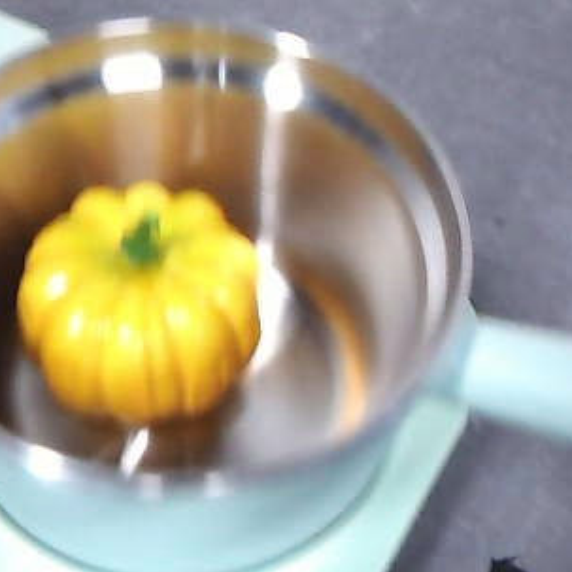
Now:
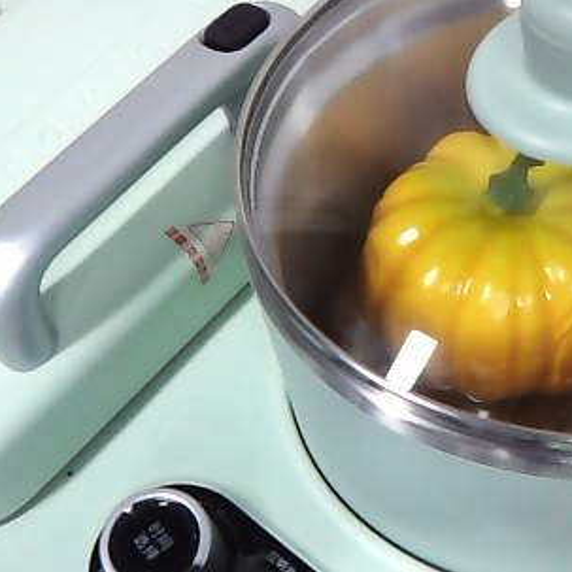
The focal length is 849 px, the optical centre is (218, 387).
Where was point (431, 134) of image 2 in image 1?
[68, 187]
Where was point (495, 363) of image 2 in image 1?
[134, 391]
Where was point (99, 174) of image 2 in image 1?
out of view
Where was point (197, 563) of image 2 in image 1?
out of view
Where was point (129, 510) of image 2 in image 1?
out of view
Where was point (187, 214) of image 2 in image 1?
out of view
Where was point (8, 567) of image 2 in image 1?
out of view
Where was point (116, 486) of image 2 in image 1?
out of view
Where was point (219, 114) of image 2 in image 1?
out of view
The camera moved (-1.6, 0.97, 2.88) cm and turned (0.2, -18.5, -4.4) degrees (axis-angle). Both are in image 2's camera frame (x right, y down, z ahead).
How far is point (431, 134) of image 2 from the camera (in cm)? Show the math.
In image 1: (68, 187)
Lens distortion: small
Without the rotation = (68, 187) rotated by (-0.2, 18.5, 4.4) degrees = (360, 190)
Shift in x = 360 - 431 = -71 px
Pixels from centre = 360 - 218 = 142 px
Depth = (focal length × move right - pixels from centre × move ahead) / shift = (849 × (-1.6) - 142 × 2.88) / (-71) = (-1358.4 - 408.96) / (-71) = -1767.36 / (-71) = 24.9 cm
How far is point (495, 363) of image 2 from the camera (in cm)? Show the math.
In image 1: (134, 391)
Lens distortion: small
Without the rotation = (134, 391) rotated by (-0.2, 18.5, 4.4) degrees = (411, 398)
Shift in x = 411 - 495 = -84 px
Pixels from centre = 411 - 218 = 193 px
Depth = (focal length × move right - pixels from centre × move ahead) / shift = (849 × (-1.6) - 193 × 2.88) / (-84) = (-1358.4 - 555.84) / (-84) = -1914.24 / (-84) = 22.8 cm
